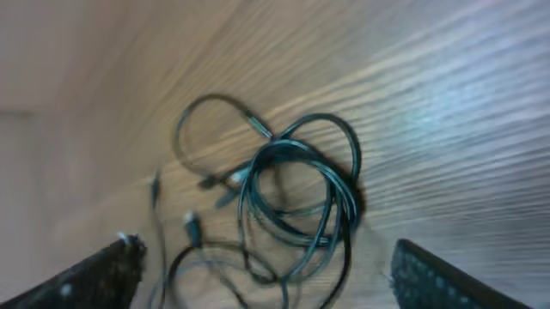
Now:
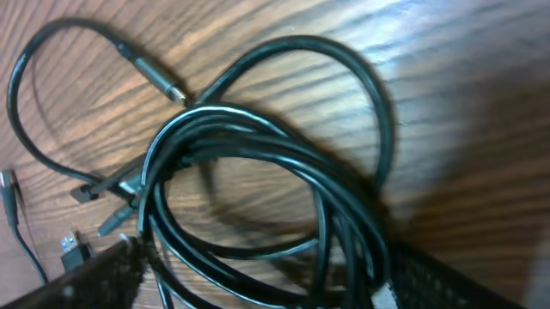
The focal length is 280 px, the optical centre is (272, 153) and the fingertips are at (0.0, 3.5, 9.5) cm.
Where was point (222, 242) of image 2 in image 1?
[280, 209]
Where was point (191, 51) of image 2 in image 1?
[275, 115]
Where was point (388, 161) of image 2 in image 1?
[358, 168]
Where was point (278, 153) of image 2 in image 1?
[311, 159]
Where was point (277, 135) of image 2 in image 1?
[311, 154]
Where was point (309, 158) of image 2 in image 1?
[322, 163]
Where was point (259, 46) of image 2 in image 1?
[306, 116]
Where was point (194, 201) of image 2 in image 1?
[269, 189]
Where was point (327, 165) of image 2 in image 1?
[332, 166]
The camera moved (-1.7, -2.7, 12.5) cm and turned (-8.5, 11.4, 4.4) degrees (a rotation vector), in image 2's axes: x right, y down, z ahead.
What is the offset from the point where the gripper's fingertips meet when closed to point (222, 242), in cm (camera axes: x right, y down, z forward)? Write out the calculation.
In image 1: (280, 209)
Lens distortion: small
Without the rotation = (280, 209) rotated by (8.5, -11.4, -4.4) degrees = (227, 168)
Shift in y = 168 - 242 = -74 px
Pixels from centre = 168 - 153 = 15 px
Depth = (focal length * move down - pixels from centre * move ahead) / shift = (280 * (-2.7) - 15 * 12.5) / (-74) = (-756 - 187.5) / (-74) = -943.5 / (-74) = 12.8 cm
Right of the camera = (x - centre x) * depth / focal length = (222 - 272) * 12.8 / 280 = -2.3 cm
Down from the camera = (y - centre y) * depth / focal length = (242 - 153) * 12.8 / 280 = 4.1 cm
From the fingertips = (right, down, depth) - fingertips = (-2.3, 4.1, 12.8) - (0.0, 3.5, 9.5) = (-2.3, 0.6, 3.3) cm
Between the fingers? no
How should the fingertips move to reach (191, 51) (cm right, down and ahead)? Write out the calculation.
In image 1: (275, 115)
Lens distortion: small
Without the rotation = (275, 115) rotated by (8.5, -11.4, -4.4) degrees = (213, 72)
Shift in x = 213 - 191 = 22 px
Pixels from centre = 213 - 272 = -59 px
Depth = (focal length * move right - pixels from centre * move ahead) / shift = (280 * (-1.7) - (-59) * 12.5) / 22 = (-476 - (-737.5)) / 22 = 261.5 / 22 = 11.9 cm
Right of the camera = (x - centre x) * depth / focal length = (191 - 272) * 11.9 / 280 = -3.4 cm
Down from the camera = (y - centre y) * depth / focal length = (51 - 153) * 11.9 / 280 = -4.3 cm
From the fingertips = (right, down, depth) - fingertips = (-3.4, -4.3, 11.9) - (0.0, 3.5, 9.5) = (-3.4, -7.8, 2.4) cm
Between the fingers? no
